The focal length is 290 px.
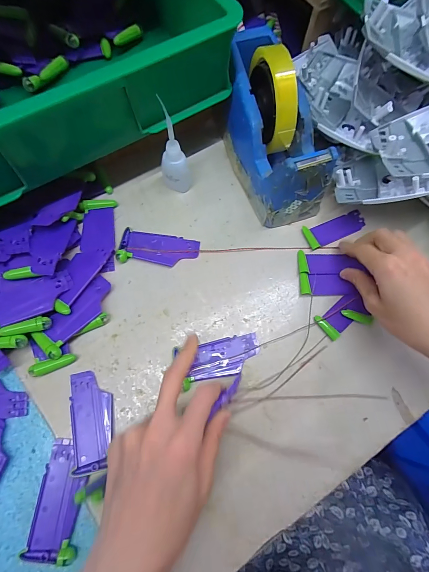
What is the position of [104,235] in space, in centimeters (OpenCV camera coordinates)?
(-12.7, -5.8, 33.6)

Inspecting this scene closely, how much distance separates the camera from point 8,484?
0.862 feet

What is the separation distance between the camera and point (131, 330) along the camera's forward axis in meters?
0.313

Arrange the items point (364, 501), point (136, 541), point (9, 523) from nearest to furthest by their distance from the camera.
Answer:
point (136, 541) < point (9, 523) < point (364, 501)

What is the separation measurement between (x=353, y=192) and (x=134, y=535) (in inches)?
14.27

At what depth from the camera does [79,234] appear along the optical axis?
0.338 meters

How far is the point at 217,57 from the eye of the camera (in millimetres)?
281

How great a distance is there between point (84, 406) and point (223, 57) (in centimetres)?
36.6

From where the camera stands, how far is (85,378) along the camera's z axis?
0.293 meters

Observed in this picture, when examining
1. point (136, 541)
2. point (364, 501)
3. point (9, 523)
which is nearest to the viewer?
point (136, 541)

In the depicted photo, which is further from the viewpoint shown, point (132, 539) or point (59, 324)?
point (59, 324)

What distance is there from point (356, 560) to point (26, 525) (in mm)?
341

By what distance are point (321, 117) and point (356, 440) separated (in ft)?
1.174

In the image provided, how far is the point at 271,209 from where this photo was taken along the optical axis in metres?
0.325

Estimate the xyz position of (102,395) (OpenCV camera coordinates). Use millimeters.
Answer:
(-111, 108, 288)

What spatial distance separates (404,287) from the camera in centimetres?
24.9

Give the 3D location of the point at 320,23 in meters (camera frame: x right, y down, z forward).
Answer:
(0.135, -0.334, 0.370)

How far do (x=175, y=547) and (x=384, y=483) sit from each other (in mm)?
332

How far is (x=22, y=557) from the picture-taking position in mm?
240

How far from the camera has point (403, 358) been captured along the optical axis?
0.310 meters

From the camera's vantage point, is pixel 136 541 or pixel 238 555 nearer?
pixel 136 541

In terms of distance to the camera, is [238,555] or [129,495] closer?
[129,495]
